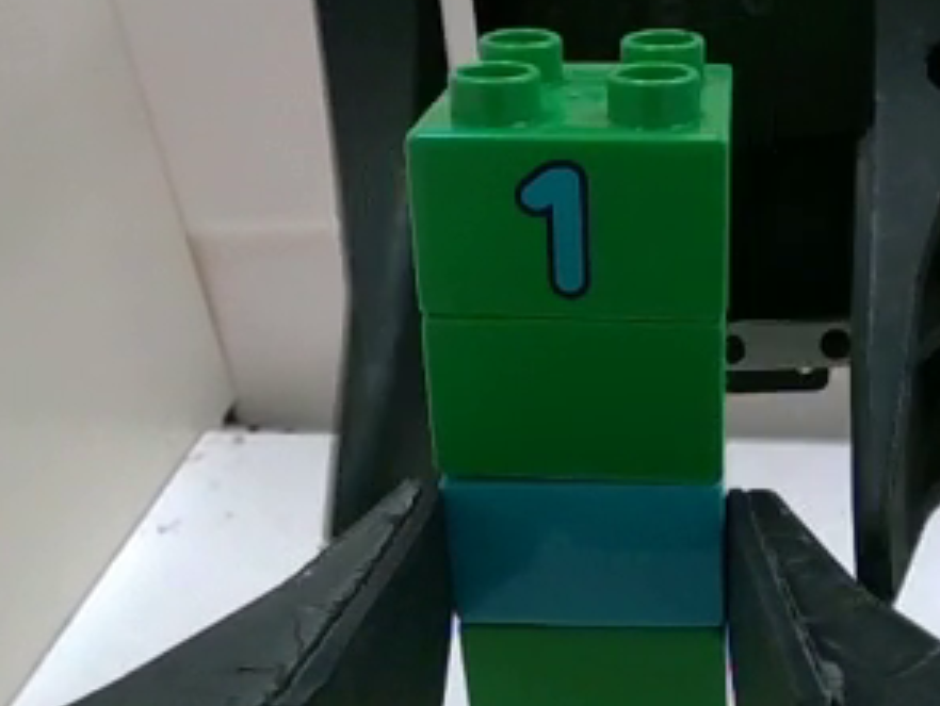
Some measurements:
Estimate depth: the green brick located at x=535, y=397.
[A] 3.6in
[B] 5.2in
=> B
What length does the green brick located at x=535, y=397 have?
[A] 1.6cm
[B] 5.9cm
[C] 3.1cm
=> C
